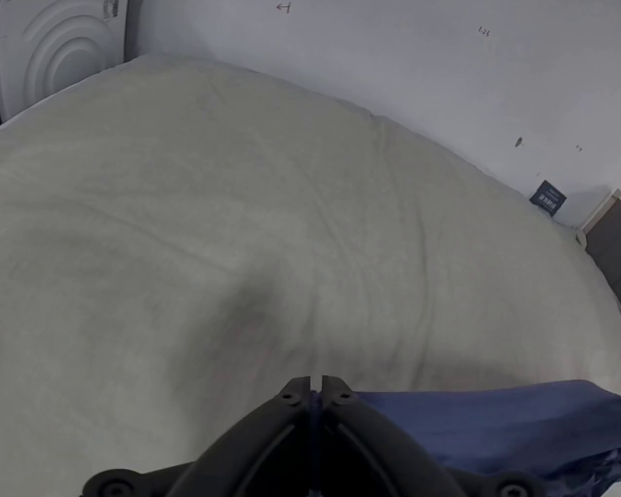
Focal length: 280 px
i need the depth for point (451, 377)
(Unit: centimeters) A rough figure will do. Approx. 29 cm.
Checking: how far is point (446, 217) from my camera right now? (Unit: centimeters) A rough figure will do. Approx. 52 cm.
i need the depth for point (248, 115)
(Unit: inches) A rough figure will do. Approx. 22 in.
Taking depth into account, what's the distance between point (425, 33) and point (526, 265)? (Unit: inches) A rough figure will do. Approx. 30 in.
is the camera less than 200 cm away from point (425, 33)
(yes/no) Yes.
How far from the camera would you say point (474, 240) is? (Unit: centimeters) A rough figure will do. Approx. 51 cm.
